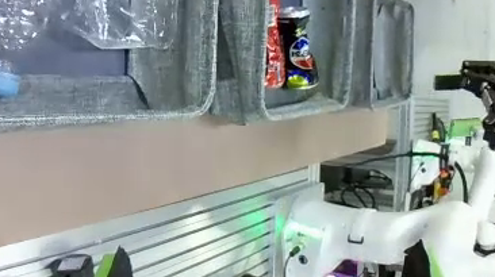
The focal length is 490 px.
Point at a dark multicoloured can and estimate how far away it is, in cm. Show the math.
Pixel: (302, 70)
Endpoints: (293, 6), (302, 88)
Size in pixels = √((302 - 293)² + (88 - 6)²) = 82 px
Real size ≈ 11.7 cm
Depth = focal length · real size / size in pixels = 490 · 11.7 / 82 = 69.9 cm
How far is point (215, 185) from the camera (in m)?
0.604
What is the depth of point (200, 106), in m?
0.443
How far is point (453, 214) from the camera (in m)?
0.917
